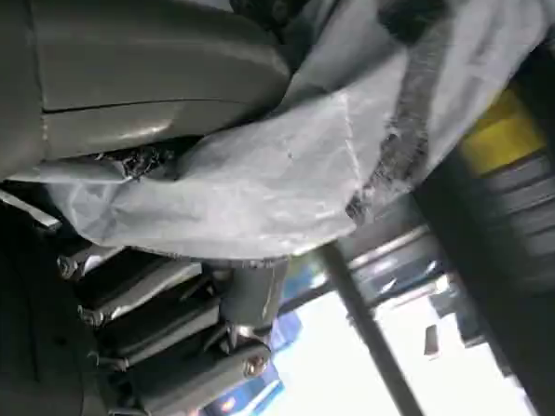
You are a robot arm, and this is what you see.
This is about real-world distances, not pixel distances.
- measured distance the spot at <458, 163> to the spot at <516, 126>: 44 mm
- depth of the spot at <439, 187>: 312 mm
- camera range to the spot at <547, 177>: 289 mm
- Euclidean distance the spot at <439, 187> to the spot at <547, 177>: 67 mm
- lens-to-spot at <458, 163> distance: 308 mm
